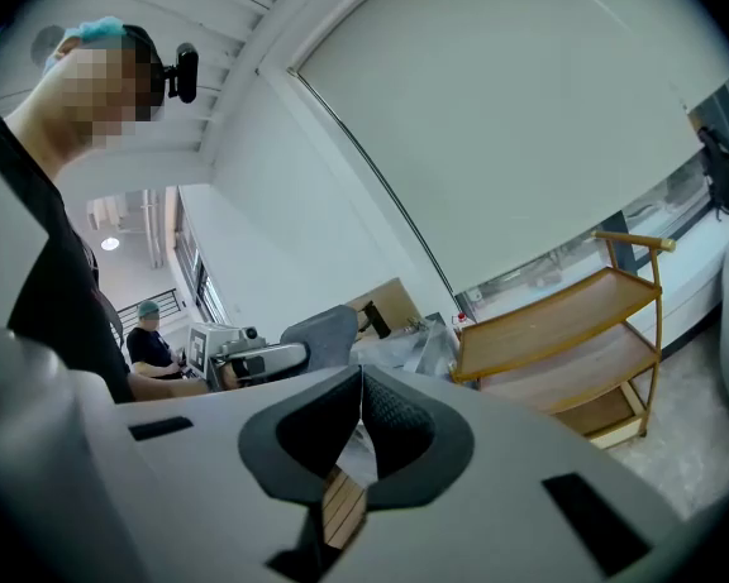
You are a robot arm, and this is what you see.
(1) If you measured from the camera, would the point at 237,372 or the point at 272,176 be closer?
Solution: the point at 237,372
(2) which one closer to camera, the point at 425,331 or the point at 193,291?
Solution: the point at 425,331
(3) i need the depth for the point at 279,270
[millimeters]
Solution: around 1296 millimetres
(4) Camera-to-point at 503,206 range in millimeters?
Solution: around 680 millimetres
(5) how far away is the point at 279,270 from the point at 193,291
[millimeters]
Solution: around 5097 millimetres
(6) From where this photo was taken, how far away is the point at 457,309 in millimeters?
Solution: around 968 millimetres
